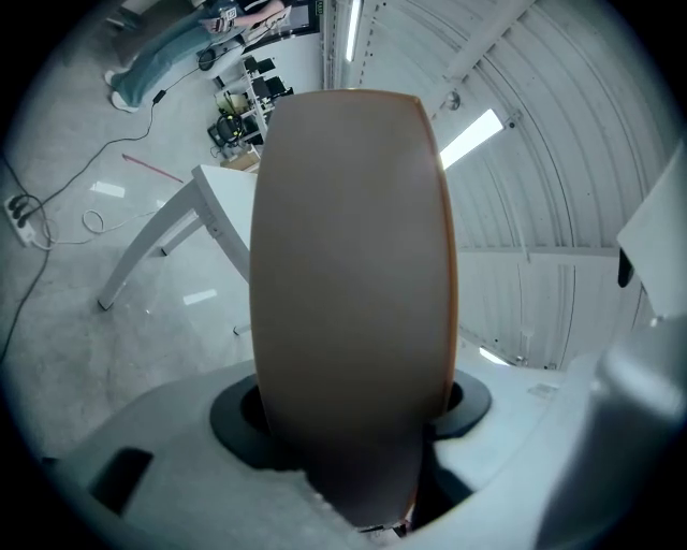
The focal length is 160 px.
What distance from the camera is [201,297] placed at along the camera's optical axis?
876 millimetres

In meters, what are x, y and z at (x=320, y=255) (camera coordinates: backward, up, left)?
(-0.059, 0.007, 0.009)

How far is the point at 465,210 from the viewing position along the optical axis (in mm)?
2073

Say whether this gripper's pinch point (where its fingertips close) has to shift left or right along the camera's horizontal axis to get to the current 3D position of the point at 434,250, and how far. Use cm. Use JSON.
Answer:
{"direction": "right", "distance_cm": 2.7}

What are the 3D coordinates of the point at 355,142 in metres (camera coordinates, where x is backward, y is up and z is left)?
(-0.059, 0.057, -0.004)

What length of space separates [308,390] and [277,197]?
0.081 m

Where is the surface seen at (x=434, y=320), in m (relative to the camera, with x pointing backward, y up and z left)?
(-0.059, -0.019, -0.036)

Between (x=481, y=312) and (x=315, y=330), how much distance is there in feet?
12.395

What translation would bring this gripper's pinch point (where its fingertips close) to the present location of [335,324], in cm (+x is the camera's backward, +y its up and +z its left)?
(5.1, 3.4, 1.2)

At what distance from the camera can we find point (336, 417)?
0.196 feet

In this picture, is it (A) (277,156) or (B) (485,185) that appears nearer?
(A) (277,156)

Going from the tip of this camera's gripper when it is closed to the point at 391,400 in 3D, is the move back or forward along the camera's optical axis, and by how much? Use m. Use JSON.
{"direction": "back", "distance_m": 0.050}

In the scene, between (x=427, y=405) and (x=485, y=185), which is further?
(x=485, y=185)

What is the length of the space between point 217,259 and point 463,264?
3.677m

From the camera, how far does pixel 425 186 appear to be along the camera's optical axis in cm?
5.9

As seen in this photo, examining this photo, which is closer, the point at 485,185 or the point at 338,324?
the point at 338,324

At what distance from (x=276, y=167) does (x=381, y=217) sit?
5.0 centimetres

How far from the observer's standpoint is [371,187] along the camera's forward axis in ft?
0.194

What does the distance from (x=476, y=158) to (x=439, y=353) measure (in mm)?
2538

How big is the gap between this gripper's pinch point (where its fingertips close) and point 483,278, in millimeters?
3206

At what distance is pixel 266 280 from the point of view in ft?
0.193

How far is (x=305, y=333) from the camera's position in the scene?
0.059 meters

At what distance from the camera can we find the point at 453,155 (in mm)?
1379

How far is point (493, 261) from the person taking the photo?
77.07 inches

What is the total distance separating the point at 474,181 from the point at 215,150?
3.623 meters
